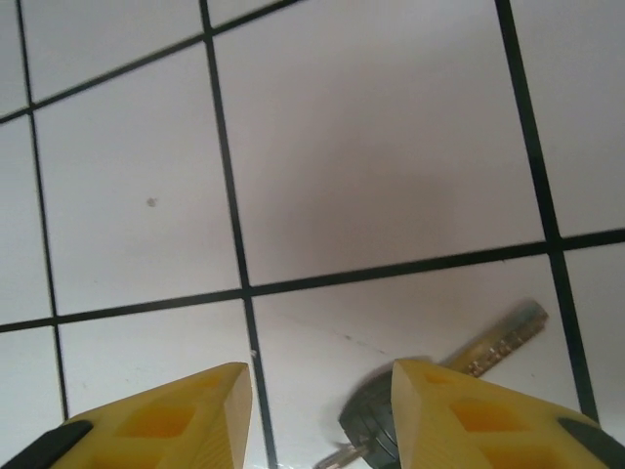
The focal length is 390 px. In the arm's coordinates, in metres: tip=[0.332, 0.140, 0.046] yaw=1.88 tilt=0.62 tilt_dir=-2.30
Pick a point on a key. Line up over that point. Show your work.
Key: pixel (369, 422)
Spot straight below the gripper: (357, 348)
Error right in the picture ≈ 0.004 m
Error up in the picture ≈ -0.022 m
Picture right, in the arm's axes = (cos(yaw), sin(yaw)) = (cos(1.88), sin(1.88)) = (-0.304, 0.953)
Picture up, in the arm's axes = (-sin(yaw), cos(yaw)) = (-0.953, -0.304)
Move = error right × picture right + error up × picture up = 0.004 × (-0.304, 0.953) + (-0.022) × (-0.953, -0.304) = (0.020, 0.010) m
Goal = tip + move = (0.332, 0.140) + (0.020, 0.010) = (0.352, 0.150) m
Length of the move = √(0.020² + 0.010²) = 0.022 m
Lined up already (within 0.02 m)? 0.022 ≥ 0.02, so no
